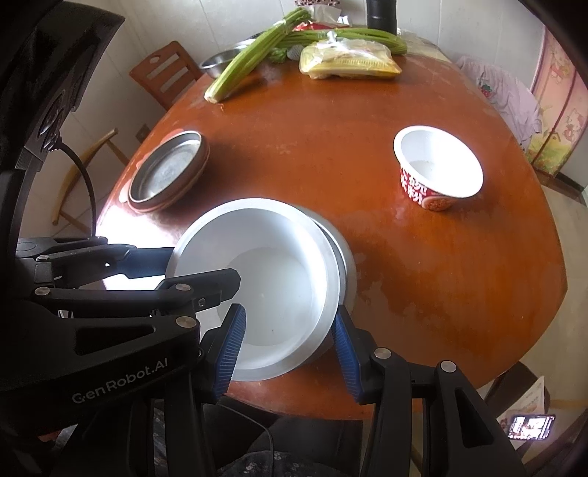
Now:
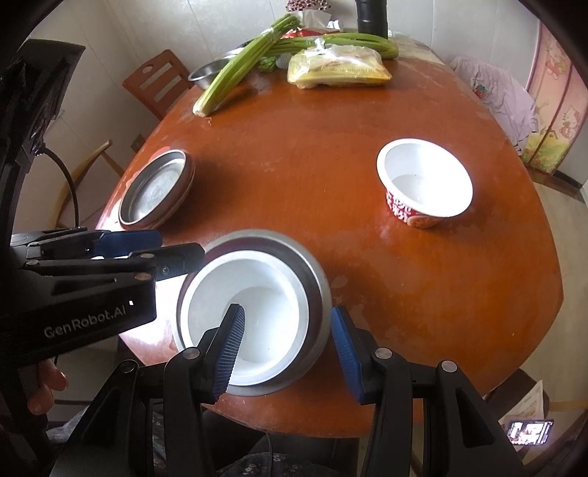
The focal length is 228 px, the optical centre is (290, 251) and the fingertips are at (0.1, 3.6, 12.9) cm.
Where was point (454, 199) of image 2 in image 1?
[467, 182]
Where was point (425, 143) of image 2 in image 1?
[437, 131]
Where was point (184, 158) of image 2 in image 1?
[199, 139]
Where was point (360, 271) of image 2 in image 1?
[378, 249]
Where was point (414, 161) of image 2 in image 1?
[426, 148]
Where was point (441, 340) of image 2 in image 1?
[455, 320]
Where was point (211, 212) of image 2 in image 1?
[225, 192]
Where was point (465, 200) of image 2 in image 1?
[477, 184]
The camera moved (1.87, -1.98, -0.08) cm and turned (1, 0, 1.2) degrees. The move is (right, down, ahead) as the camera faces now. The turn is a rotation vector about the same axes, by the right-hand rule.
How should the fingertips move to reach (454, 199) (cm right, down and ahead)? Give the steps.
Same point in image 1: (467, 182)
Lens distortion: too large to triangulate
Estimated depth ≈ 19.2 cm
Right of the camera ≈ 17.6 cm
Down from the camera ≈ -5.5 cm
From the fingertips = (right, down, depth) − fingertips = (17.6, -5.5, 19.2) − (0.1, 3.6, 12.9) = (17.5, -9.1, 6.3) cm
Between the fingers? no
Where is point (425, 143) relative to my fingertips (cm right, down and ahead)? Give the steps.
Same point in image 1: (437, 131)
Lens distortion: too large to triangulate
Estimated depth ≈ 20.5 cm
Right of the camera ≈ 15.4 cm
Down from the camera ≈ -12.3 cm
From the fingertips = (right, down, depth) − fingertips = (15.4, -12.3, 20.5) − (0.1, 3.6, 12.9) = (15.3, -15.9, 7.6) cm
Between the fingers? no
